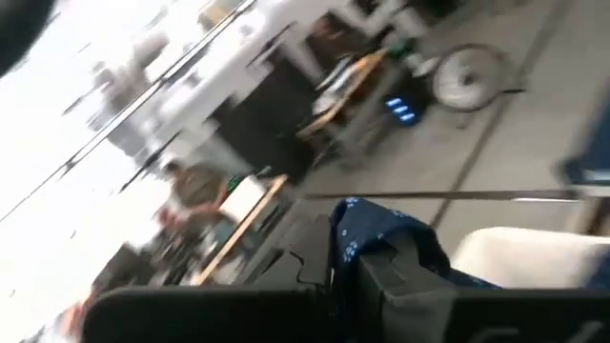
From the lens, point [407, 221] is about 85 millimeters away.
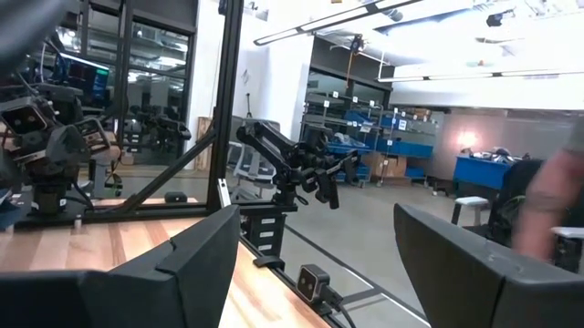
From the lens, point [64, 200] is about 641 millimeters away.
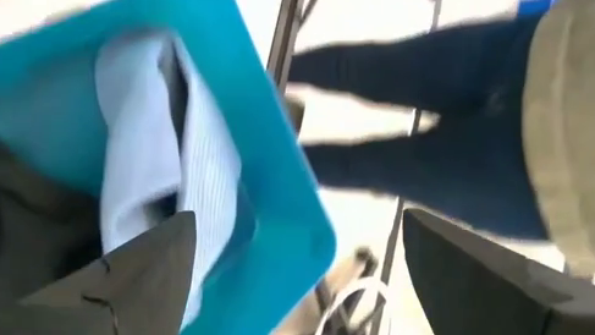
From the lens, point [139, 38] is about 190 millimeters away.
